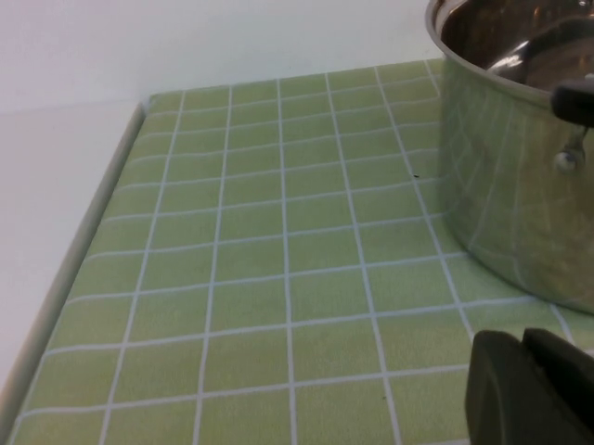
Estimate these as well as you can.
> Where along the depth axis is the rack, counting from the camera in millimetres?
no rack visible
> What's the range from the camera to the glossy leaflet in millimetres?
not in frame
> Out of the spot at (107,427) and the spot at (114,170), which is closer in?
the spot at (107,427)
